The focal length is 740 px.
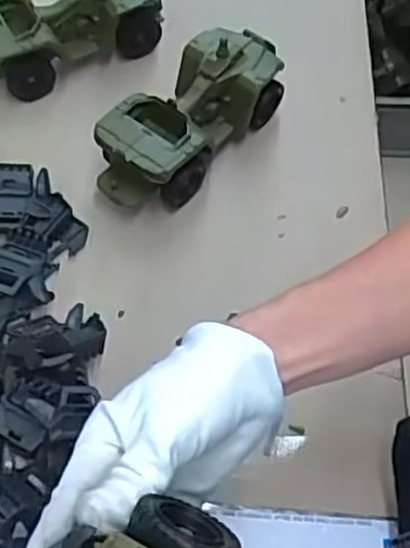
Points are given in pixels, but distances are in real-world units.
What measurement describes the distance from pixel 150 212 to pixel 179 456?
31.3 cm

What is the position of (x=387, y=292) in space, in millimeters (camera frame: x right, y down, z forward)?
(89, 9, 372)

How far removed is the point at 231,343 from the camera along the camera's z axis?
0.368m

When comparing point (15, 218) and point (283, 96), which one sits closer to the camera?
point (15, 218)

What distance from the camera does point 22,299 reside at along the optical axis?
1.847 feet

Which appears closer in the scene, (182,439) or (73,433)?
(182,439)

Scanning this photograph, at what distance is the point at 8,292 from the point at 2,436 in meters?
0.103

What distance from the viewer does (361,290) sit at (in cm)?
37.7

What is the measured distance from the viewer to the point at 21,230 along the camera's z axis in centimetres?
58.2

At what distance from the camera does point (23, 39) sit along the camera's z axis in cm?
61.7

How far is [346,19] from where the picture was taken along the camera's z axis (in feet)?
2.937

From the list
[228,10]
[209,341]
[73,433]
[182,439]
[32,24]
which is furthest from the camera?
[228,10]

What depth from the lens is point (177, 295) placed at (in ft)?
2.062

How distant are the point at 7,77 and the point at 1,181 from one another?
0.378 ft

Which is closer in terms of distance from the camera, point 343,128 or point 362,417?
point 362,417

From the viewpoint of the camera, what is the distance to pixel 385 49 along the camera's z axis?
1.337 m

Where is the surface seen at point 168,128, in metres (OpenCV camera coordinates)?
(-0.030, -0.119, 0.601)

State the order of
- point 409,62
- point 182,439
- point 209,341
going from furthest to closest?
1. point 409,62
2. point 209,341
3. point 182,439

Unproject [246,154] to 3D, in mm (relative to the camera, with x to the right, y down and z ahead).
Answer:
(37, -107, 658)

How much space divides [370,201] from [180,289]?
176 mm

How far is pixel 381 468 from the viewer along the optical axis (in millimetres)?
522

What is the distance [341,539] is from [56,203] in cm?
32.1

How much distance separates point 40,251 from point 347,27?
52.5 cm
